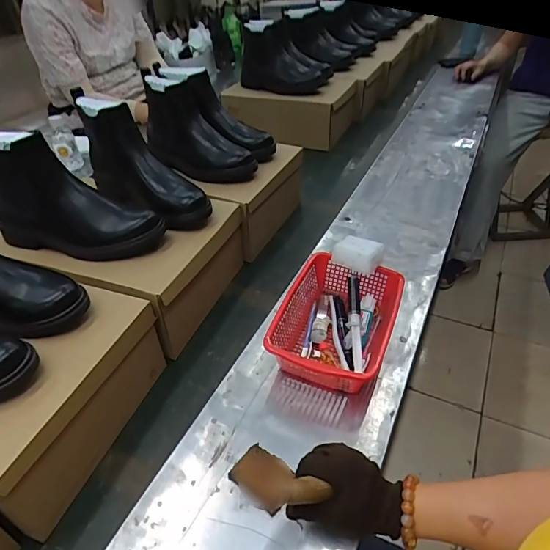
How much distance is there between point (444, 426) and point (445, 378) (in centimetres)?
19.9

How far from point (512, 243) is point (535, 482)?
77.23 inches

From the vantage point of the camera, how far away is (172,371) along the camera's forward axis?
60.8cm

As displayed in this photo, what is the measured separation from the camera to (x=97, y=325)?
52.4 cm

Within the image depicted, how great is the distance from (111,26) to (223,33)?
2.001 feet

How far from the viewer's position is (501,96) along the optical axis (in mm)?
1765

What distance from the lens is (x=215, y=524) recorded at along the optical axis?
448 mm

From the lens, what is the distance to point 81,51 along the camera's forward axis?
4.178 feet

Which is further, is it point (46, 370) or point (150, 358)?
point (150, 358)

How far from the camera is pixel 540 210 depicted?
221.1 cm

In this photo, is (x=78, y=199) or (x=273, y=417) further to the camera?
(x=78, y=199)

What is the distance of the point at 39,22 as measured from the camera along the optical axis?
1.163 meters

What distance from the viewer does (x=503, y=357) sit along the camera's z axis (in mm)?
1576

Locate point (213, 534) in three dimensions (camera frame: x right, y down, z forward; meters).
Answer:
(-0.063, 0.268, 0.442)

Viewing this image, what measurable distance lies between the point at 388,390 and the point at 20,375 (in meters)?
0.441

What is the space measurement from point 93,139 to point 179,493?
547 millimetres

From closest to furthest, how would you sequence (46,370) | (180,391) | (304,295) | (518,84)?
(46,370) < (180,391) < (304,295) < (518,84)

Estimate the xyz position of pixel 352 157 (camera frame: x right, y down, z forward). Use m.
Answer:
(0.213, -0.324, 1.173)

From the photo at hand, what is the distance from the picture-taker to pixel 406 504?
41.1 cm

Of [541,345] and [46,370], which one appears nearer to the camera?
[46,370]

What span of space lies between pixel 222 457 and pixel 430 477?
0.975 metres

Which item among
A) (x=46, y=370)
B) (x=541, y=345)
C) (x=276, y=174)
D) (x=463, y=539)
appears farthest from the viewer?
(x=541, y=345)

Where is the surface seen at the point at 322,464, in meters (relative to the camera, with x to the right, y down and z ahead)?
(0.048, 0.194, 0.436)
